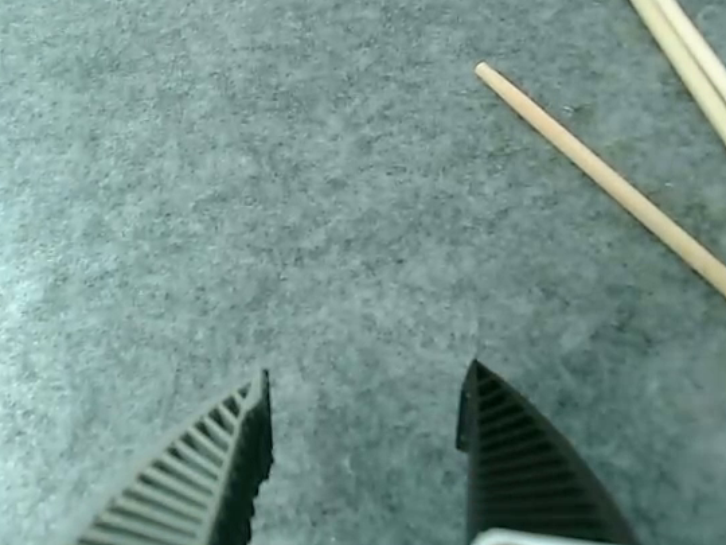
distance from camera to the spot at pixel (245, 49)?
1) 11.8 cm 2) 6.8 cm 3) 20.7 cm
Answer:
3
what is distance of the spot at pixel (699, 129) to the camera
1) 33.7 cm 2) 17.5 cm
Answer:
2
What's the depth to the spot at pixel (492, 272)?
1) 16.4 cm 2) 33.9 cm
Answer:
1
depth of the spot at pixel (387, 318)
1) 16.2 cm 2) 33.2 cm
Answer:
1
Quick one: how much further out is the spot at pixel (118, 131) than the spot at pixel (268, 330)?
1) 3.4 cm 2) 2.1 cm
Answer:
1
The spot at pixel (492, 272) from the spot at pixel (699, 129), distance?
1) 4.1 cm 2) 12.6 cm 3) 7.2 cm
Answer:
3
